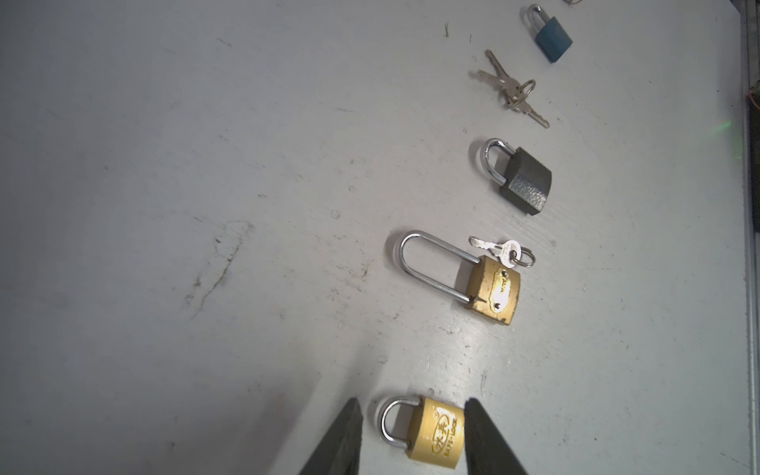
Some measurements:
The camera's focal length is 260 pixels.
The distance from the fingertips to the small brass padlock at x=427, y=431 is 1.4 inches.
